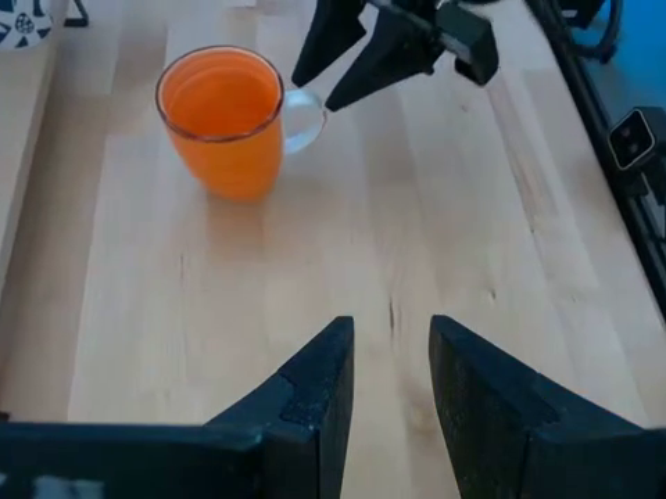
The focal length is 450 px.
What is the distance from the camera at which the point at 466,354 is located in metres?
0.082

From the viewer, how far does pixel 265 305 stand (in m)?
0.354

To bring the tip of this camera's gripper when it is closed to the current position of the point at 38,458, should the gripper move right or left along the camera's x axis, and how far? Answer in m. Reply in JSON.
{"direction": "left", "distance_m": 0.038}

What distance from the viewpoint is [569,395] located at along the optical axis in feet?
0.212

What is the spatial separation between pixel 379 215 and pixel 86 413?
0.882 feet

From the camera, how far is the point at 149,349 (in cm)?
33.5

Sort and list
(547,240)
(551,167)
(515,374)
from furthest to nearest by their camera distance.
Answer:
1. (551,167)
2. (547,240)
3. (515,374)

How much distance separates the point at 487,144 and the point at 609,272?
0.531 ft

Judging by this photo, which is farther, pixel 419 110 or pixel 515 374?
pixel 419 110

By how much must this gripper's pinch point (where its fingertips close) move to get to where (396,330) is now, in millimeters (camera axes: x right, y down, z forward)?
(36, 43, 241)

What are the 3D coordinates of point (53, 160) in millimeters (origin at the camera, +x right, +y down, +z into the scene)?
(-247, -79, 403)

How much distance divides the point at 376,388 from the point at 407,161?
211mm

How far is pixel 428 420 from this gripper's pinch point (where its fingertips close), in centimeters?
24.3

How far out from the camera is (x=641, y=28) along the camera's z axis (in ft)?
5.924

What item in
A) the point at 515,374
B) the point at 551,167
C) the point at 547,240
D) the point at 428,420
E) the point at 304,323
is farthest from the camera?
the point at 551,167

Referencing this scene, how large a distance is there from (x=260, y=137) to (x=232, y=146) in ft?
0.064

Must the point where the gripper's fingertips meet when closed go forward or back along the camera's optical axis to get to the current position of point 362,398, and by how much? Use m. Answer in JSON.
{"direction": "forward", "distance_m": 0.218}

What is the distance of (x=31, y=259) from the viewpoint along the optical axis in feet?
1.184

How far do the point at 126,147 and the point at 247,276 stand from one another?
17.2cm

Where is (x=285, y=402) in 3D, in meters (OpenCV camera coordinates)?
(-0.007, 0.022, 0.064)

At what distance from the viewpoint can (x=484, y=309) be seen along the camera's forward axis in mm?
361

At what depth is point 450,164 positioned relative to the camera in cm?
42.4

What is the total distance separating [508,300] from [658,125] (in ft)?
0.702

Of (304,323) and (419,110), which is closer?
(304,323)

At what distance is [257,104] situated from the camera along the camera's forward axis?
35.4cm

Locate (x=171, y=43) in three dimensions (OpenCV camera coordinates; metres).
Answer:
(-0.168, -0.215, 0.473)
